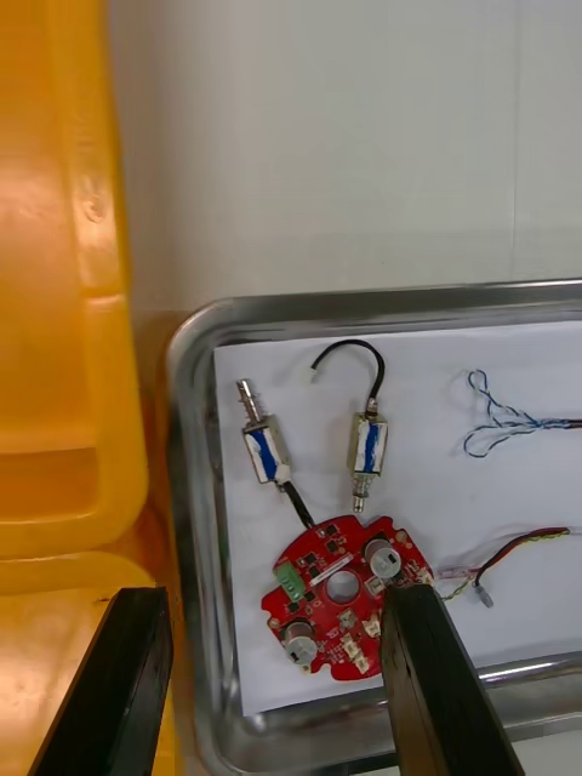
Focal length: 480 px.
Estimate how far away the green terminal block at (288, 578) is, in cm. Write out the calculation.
Actual size ≈ 2.1 cm
Edges: (280, 566), (302, 597)
Size in pixels = √((302 - 280)² + (597 - 566)²) = 38 px
Depth = focal length · actual size / size in pixels = 480 · 2.1 / 38 = 26.5 cm
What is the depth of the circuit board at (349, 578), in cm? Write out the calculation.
Actual size ≈ 8.8 cm
Edges: (300, 664), (386, 516)
Size in pixels = √((386 - 300)² + (664 - 516)²) = 171 px
Depth = focal length · actual size / size in pixels = 480 · 8.8 / 171 = 24.7 cm
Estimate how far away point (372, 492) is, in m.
0.26
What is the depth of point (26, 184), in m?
0.21
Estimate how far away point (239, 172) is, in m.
0.23
